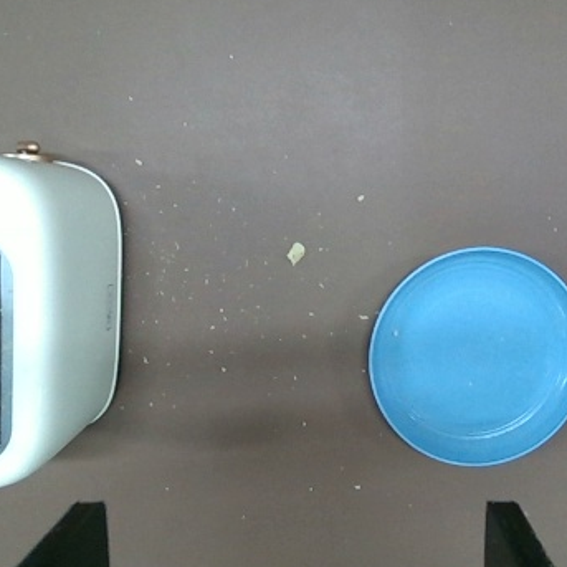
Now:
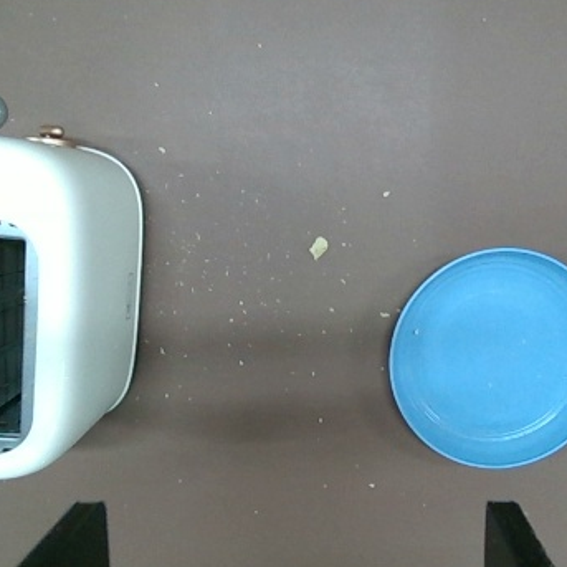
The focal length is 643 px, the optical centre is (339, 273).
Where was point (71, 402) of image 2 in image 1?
[52, 413]
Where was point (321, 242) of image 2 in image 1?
[298, 247]
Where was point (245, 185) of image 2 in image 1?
[221, 194]
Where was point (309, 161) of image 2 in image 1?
[284, 168]
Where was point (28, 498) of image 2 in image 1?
[17, 510]
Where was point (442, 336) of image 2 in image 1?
[421, 336]
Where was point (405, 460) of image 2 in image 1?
[390, 461]
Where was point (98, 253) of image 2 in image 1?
[73, 265]
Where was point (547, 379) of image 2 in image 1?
[527, 376]
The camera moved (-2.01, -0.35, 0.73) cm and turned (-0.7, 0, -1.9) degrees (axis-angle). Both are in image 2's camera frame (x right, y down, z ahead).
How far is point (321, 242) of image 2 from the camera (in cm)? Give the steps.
Match in image 1: (298, 247)
Lens distortion: small
Corrected for the turn = (298, 247) rotated by (0.7, 0, 1.9) degrees = (299, 238)
Shift in x = 299 − 321 = -22 px
Pixels from centre = 299 − 339 = -40 px
Depth = (focal length × move right − pixels from centre × move ahead) / shift = (643 × (-2.01) − (-40) × 0.73) / (-22) = (-1292.43 − (-29.2)) / (-22) = -1263.23 / (-22) = 57.4 cm
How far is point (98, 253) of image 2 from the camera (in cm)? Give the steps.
Match in image 1: (73, 265)
Lens distortion: small
Corrected for the turn = (73, 265) rotated by (0.7, 0, 1.9) degrees = (73, 248)
Shift in x = 73 − 98 = -25 px
Pixels from centre = 73 − 339 = -266 px
Depth = (focal length × move right − pixels from centre × move ahead) / shift = (643 × (-2.01) − (-266) × 0.73) / (-25) = (-1292.43 − (-194.18)) / (-25) = -1098.25 / (-25) = 43.9 cm
